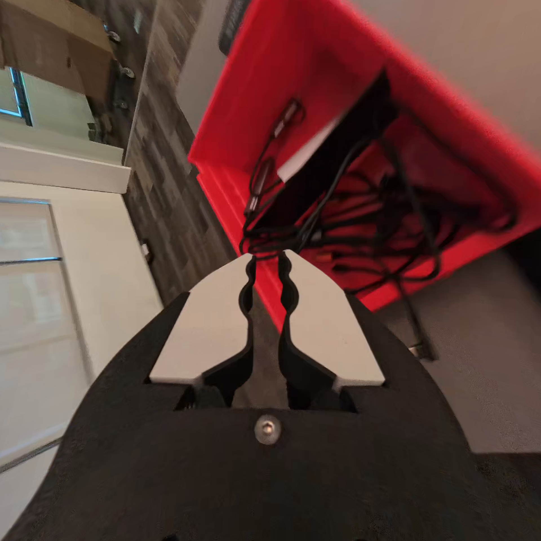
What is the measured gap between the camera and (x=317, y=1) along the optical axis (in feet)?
0.614

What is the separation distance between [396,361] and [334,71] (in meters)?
0.330

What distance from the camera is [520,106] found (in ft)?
0.581

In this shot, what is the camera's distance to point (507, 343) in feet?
0.646

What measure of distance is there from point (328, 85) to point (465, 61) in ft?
0.432

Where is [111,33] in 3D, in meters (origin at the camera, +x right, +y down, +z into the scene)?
(-1.702, -2.537, 2.428)

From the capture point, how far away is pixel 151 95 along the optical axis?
2.167 m

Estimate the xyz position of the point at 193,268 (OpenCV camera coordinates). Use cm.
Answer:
(-69.0, -1.9, 202.4)

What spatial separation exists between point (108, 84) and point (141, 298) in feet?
7.247

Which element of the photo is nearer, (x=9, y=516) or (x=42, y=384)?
(x=9, y=516)

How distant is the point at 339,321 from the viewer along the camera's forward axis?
0.268 feet

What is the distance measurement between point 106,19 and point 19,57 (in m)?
1.521

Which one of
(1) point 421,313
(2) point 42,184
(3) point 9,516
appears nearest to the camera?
(1) point 421,313

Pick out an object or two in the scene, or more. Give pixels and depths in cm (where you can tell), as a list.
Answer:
- metal plug (253, 202)
- flat black slab (336, 164)
- red bin (263, 73): 26.2 cm

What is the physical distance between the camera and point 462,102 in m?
0.126

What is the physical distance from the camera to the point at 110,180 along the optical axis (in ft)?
8.944

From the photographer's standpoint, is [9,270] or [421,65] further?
[9,270]

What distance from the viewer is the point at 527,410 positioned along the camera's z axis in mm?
193
